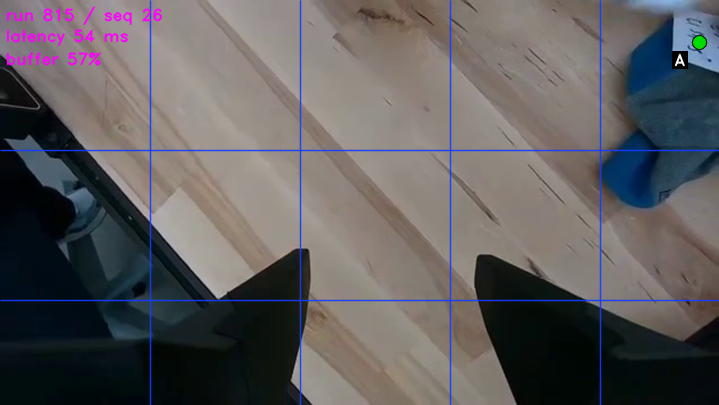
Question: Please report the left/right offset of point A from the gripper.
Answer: The lateral shift required before the jaws line up with point A is 169 mm to the right.

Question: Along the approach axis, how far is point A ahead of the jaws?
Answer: The axial distance from the jaws to point A is 115 mm.

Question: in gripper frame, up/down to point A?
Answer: Viewed through the wrist-mounted camera, point A is displaced vertically from the gripper's boresight by 69 mm up.

